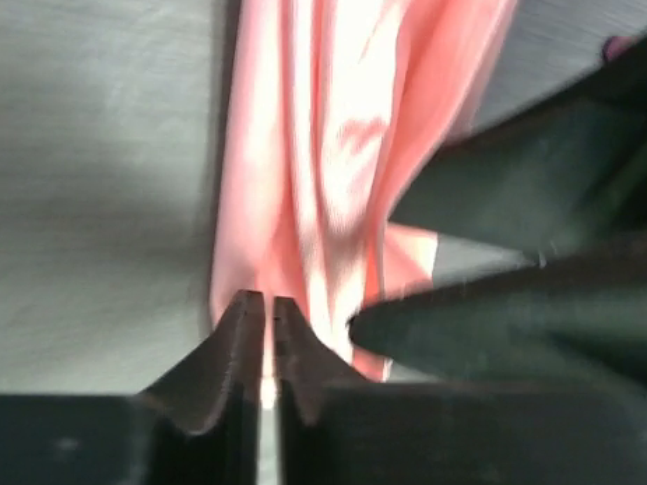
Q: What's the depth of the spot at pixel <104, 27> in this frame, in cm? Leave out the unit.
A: 10.2
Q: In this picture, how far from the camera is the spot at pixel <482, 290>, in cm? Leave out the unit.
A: 11.5
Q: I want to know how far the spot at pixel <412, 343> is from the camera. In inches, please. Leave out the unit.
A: 4.8
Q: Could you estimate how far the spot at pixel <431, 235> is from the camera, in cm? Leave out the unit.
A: 17.9
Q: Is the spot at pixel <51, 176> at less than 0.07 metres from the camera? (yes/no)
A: No
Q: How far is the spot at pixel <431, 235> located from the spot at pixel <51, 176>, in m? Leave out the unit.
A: 0.115
